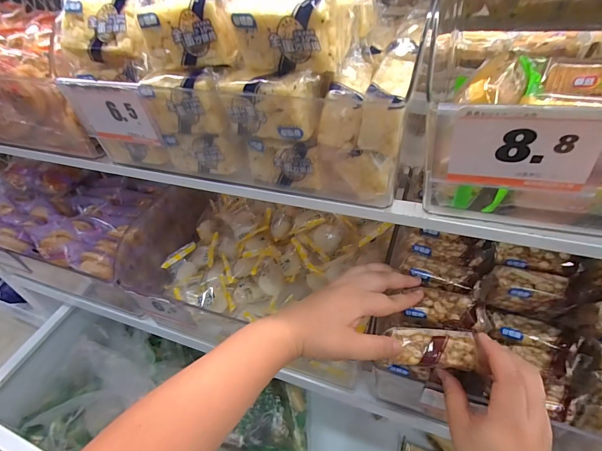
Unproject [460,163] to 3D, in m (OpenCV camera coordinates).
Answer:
(0.110, -0.043, 0.244)

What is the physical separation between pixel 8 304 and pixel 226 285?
700 millimetres

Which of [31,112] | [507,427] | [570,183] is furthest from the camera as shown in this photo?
[31,112]

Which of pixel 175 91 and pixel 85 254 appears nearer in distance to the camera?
pixel 175 91

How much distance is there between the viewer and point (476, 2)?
1.894 ft

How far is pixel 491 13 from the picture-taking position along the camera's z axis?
579mm

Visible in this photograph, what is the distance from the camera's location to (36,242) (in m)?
0.501

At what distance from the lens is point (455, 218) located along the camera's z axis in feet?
0.946

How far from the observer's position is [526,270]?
0.365 meters

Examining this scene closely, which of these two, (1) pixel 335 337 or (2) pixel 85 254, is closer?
(1) pixel 335 337

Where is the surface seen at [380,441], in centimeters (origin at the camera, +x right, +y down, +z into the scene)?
(14.7, 40.3, 66.5)

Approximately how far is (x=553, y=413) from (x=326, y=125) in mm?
316

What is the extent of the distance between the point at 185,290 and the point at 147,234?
9.8 centimetres

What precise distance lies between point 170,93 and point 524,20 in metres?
0.587

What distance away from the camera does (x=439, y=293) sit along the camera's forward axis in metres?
0.353

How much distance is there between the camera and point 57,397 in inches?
25.40

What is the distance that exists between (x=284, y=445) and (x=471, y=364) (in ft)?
1.448

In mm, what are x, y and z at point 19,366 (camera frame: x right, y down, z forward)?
(-454, 227, 571)

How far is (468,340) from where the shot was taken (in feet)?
1.022

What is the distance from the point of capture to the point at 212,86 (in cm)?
28.2

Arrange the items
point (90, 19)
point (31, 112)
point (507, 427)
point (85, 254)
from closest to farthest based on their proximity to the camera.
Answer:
point (507, 427) → point (90, 19) → point (31, 112) → point (85, 254)

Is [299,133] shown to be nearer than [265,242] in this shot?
Yes

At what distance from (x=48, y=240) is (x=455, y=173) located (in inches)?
20.69
